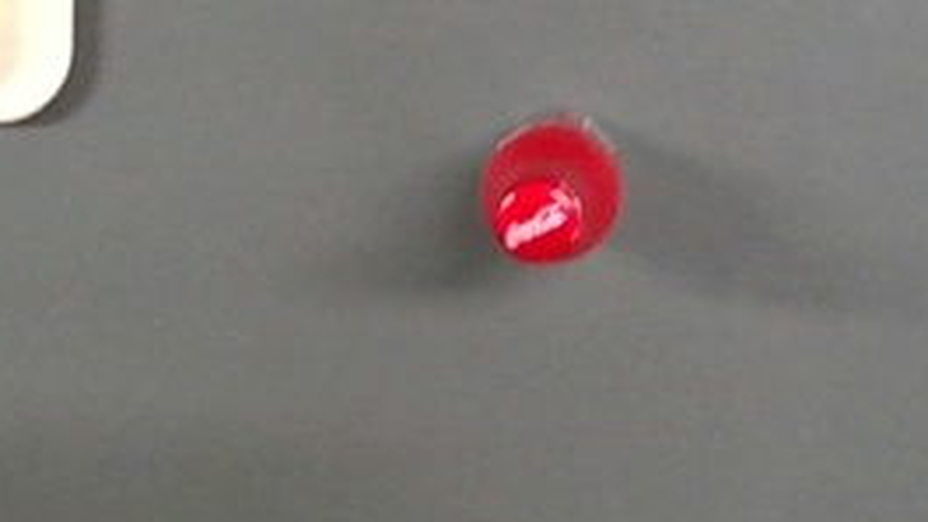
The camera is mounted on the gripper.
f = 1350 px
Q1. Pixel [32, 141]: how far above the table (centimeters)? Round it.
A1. 0 cm

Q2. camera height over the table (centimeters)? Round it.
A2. 60 cm

